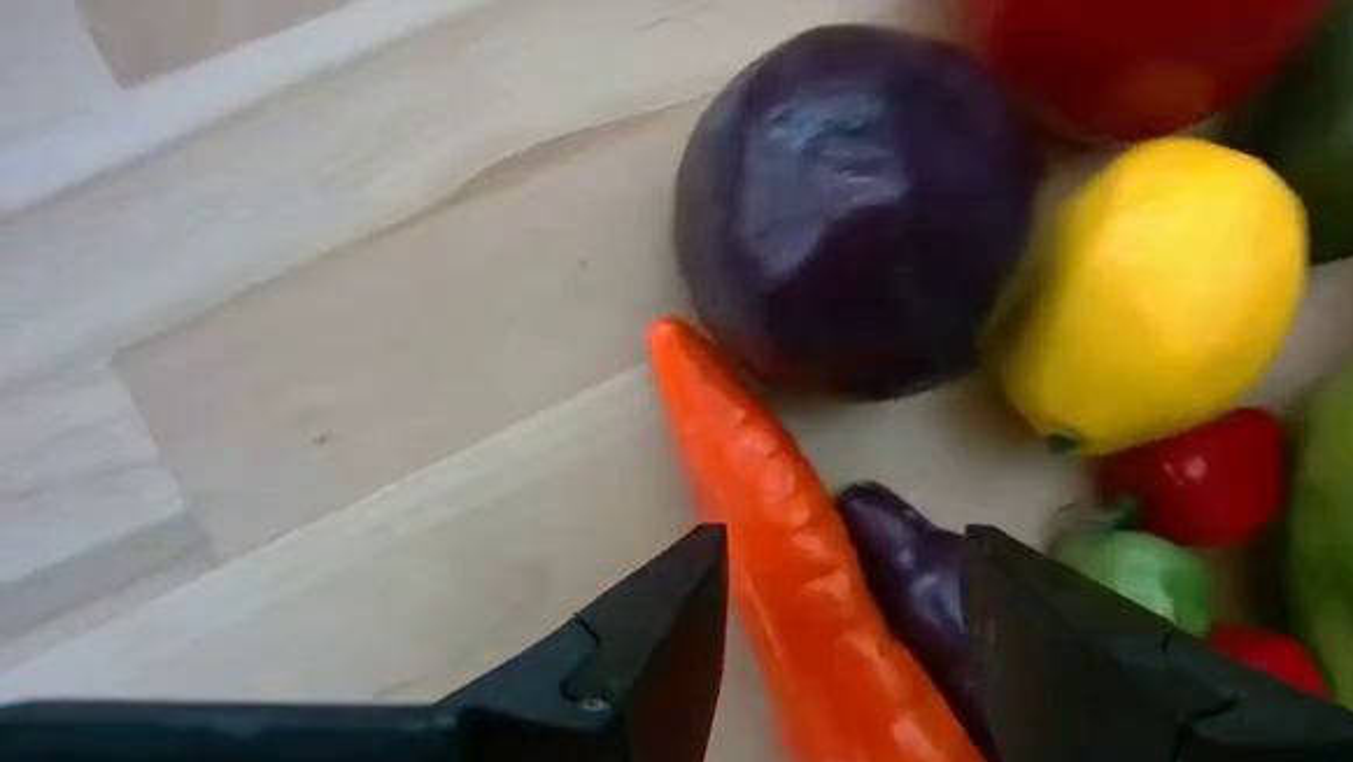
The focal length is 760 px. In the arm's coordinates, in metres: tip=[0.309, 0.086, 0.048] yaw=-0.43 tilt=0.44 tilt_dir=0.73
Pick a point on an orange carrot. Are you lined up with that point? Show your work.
Orange carrot: pixel (792, 560)
Where the gripper would land: (776, 539)
Gap right in the image ≈ 0.003 m
Gap up in the image ≈ -0.003 m
Image right, in the arm's axes = (cos(yaw), sin(yaw)) = (cos(-0.43), sin(-0.43)) = (0.909, -0.417)
Image up, in the arm's axes = (-sin(yaw), cos(yaw)) = (0.417, 0.909)
Move = gap right * image right + gap up * image up = 0.003 * (0.909, -0.417) + (-0.003) * (0.417, 0.909) = (0.001, -0.004) m
Target = tip + move = (0.309, 0.086) + (0.001, -0.004) = (0.310, 0.082) m
Distance to move = sqrt(0.001^2 + (-0.004)^2) = 0.004 m
Lined up (within 0.02 m)? 0.004 < 0.02, so yes
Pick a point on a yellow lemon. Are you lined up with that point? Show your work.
Yellow lemon: pixel (1158, 285)
Where the gripper would land: (776, 539)
Gap right in the image ≈ 0.068 m
Gap up in the image ≈ 0.046 m
Image right, in the arm's axes = (cos(yaw), sin(yaw)) = (cos(-0.43), sin(-0.43)) = (0.909, -0.417)
Image up, in the arm's axes = (-sin(yaw), cos(yaw)) = (0.417, 0.909)
Move = gap right * image right + gap up * image up = 0.068 * (0.909, -0.417) + 0.046 * (0.417, 0.909) = (0.081, 0.013) m
Target = tip + move = (0.309, 0.086) + (0.081, 0.013) = (0.390, 0.099) m
Distance to move = sqrt(0.081^2 + 0.013^2) = 0.082 m
Lined up (within 0.02 m)? 0.082 >= 0.02, so no
